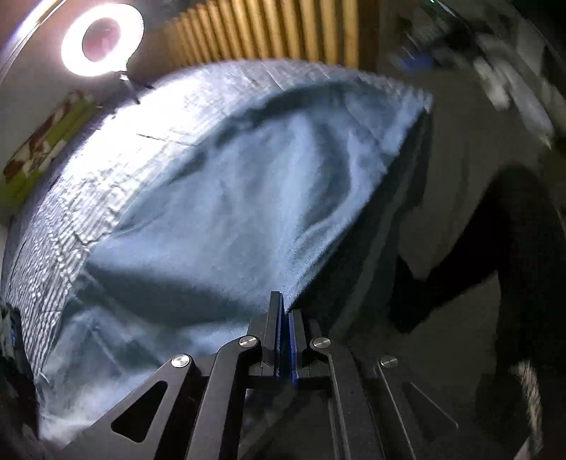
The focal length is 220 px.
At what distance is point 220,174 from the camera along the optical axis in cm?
23.3

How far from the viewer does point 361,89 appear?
12.13 inches

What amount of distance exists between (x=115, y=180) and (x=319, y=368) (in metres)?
0.415

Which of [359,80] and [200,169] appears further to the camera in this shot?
[359,80]

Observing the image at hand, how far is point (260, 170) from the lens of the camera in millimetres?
228

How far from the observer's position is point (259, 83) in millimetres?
379

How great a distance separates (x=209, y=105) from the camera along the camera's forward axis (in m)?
0.356

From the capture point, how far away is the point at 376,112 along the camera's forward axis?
26.4 cm

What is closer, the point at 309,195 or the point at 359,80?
the point at 309,195

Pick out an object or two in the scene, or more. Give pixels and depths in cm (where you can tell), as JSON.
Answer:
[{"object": "striped blue-and-white quilted bed", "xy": [117, 184], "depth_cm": 28.5}, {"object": "large pale-blue cloth garment", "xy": [219, 212], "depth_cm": 20.2}, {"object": "yellow wooden slatted headboard", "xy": [268, 32]}]

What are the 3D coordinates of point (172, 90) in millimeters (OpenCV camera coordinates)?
(-335, -444, 472)

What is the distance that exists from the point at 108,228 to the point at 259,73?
18.41 inches

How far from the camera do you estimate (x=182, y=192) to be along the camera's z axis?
0.230 meters

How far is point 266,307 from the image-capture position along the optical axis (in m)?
0.150

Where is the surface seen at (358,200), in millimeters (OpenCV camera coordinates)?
(60, -32, 170)

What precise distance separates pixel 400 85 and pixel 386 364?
0.504 metres

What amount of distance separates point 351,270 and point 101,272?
0.244m

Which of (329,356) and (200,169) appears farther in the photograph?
(200,169)
